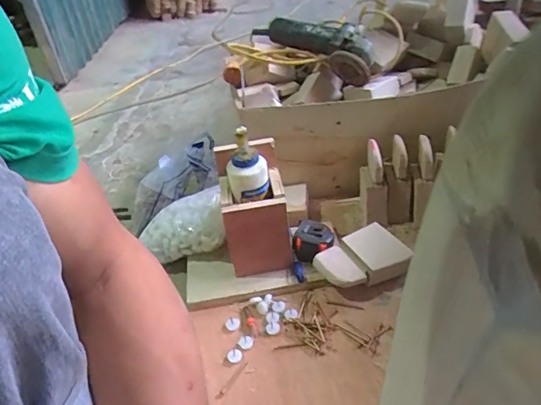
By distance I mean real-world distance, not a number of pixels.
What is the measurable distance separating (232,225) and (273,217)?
0.06 metres

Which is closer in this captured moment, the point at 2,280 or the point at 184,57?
the point at 2,280

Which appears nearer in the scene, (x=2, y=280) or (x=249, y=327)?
(x=2, y=280)

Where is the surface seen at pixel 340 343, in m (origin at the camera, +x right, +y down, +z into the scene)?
(0.097, 0.196, 0.634)

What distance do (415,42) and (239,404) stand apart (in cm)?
79.9

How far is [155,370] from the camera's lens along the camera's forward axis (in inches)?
12.58

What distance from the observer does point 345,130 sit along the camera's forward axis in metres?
0.84

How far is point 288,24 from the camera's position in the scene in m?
1.09

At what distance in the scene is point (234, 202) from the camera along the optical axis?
0.70 m

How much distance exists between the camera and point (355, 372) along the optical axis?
1.964 ft

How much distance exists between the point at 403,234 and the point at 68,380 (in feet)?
2.12

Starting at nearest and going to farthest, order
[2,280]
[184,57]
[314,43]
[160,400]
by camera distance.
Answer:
1. [2,280]
2. [160,400]
3. [314,43]
4. [184,57]

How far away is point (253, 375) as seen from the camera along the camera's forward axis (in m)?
0.61

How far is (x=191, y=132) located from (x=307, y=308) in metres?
0.69

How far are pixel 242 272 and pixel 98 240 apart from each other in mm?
423

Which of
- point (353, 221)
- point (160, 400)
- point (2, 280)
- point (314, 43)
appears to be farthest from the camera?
point (314, 43)

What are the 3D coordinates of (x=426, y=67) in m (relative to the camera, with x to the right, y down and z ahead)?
(0.326, -0.282, 0.951)

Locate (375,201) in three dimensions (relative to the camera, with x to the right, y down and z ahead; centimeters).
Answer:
(18.8, -0.2, 81.2)

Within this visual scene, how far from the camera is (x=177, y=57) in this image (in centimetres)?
199.9

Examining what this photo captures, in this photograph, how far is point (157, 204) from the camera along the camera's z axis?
0.89 meters

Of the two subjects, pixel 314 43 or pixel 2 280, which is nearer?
pixel 2 280

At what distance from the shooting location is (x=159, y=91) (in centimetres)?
172.5

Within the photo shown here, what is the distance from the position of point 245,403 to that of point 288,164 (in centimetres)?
47.0
